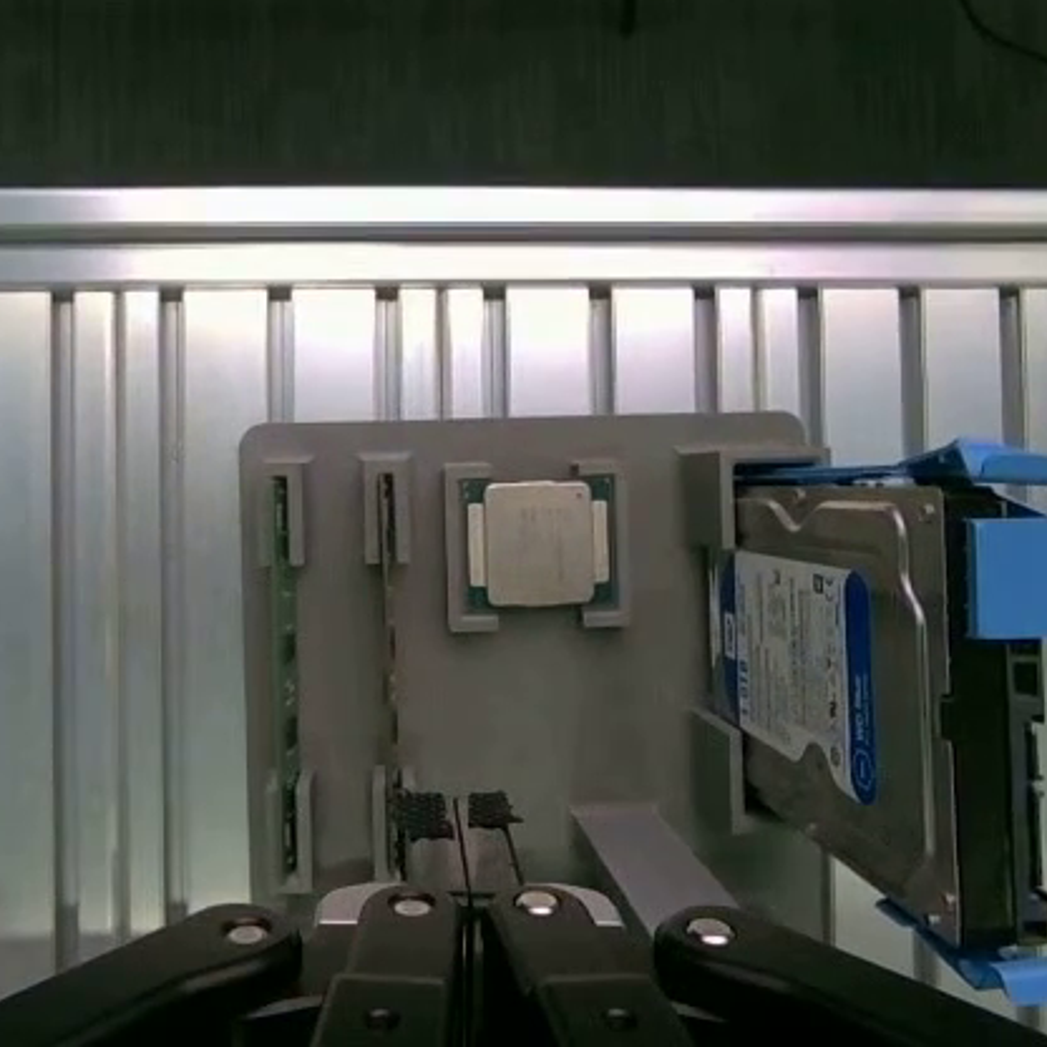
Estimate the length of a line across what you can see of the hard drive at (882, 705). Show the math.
Actual size ≈ 10.1 cm
Endpoints: (881, 483), (883, 891)
Size in the image = √((883 − 881)² + (891 − 483)²) = 408 px
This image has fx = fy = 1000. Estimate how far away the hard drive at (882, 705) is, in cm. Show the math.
Distance from the camera = focal length × actual size ÷ size in the image = 1000 × 10.1 ÷ 408 = 24.8 cm
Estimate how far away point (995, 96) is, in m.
1.28
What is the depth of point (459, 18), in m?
1.24
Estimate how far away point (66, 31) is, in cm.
121.2
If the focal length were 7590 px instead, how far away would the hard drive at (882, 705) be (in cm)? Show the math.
Distance from the camera = focal length × actual size ÷ size in the image = 7590 × 10.1 ÷ 408 = 187.9 cm
